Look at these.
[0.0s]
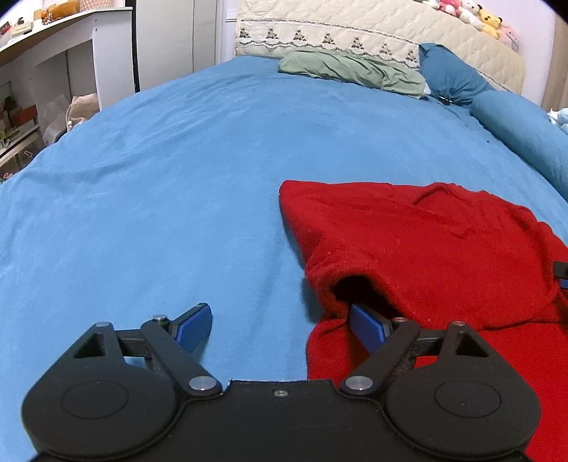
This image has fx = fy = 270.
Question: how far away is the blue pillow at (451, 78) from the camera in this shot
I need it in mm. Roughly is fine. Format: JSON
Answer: {"estimate_mm": 927}

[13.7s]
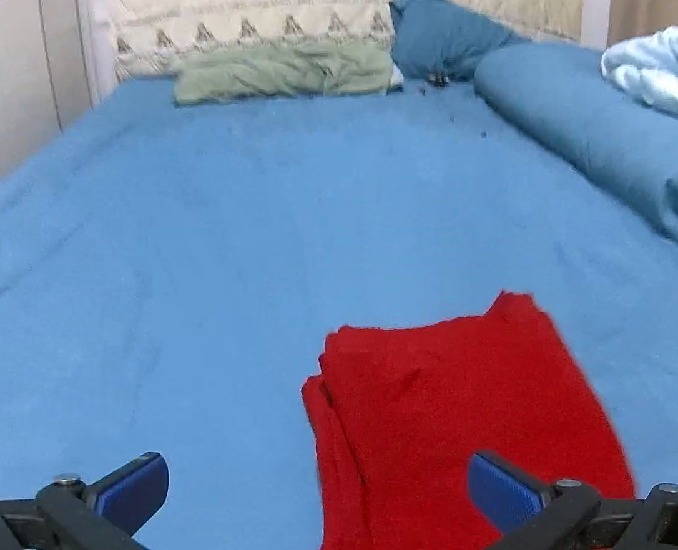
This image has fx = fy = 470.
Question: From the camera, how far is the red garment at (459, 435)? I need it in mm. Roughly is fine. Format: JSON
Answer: {"estimate_mm": 285}

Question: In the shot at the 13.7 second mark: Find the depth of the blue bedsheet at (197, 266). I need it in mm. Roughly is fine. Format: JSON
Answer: {"estimate_mm": 500}

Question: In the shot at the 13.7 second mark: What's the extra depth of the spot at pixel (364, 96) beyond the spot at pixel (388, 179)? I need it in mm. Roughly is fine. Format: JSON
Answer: {"estimate_mm": 503}

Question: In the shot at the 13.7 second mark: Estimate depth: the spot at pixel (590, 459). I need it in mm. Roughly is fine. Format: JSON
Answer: {"estimate_mm": 261}

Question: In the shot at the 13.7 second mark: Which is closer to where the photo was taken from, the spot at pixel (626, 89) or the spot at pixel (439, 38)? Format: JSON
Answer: {"estimate": "spot at pixel (626, 89)"}

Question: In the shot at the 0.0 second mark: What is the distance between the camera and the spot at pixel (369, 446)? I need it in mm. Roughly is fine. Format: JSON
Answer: {"estimate_mm": 40}

